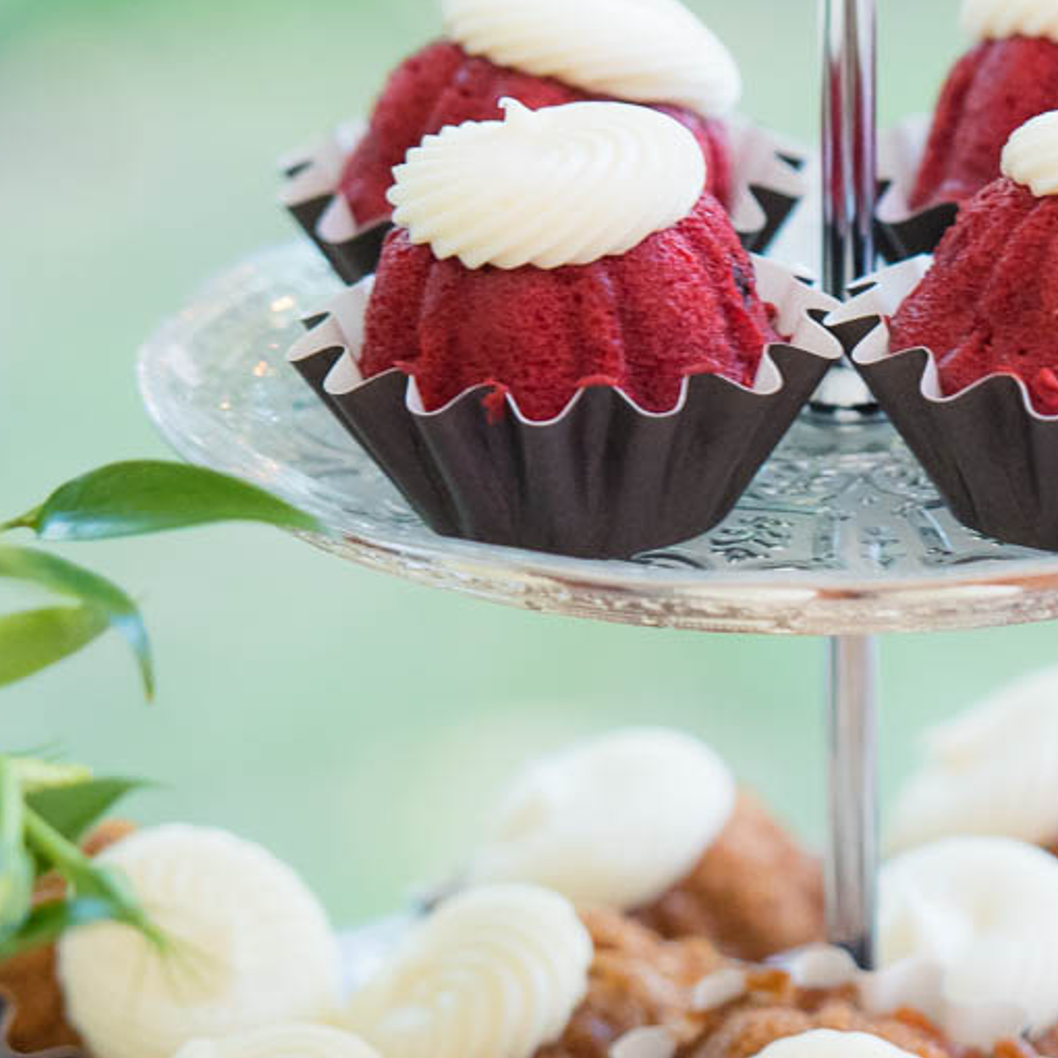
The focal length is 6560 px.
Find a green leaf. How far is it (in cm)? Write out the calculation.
Pixel: (156, 505)
Edges: (15, 519), (310, 515)
Size in pixels = sqrt((310 - 15)^2 + (519 - 515)^2) = 295 px
True size: about 4.0 cm
Distance from the camera = focal length * true size / size in pixels = 6560 * 4.0 / 295 = 88.9 cm
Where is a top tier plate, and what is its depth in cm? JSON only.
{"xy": [870, 482], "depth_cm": 91.9}
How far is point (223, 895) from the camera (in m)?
0.99
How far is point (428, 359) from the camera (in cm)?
88.4
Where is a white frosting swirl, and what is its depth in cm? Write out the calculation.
Pixel: (548, 183)
Edges: (388, 202), (702, 164)
Size in pixels = sqrt((702 - 388)^2 + (202 - 164)^2) = 316 px
True size: about 4.3 cm
Distance from the camera = focal length * true size / size in pixels = 6560 * 4.3 / 316 = 89.3 cm
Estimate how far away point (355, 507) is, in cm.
89.0
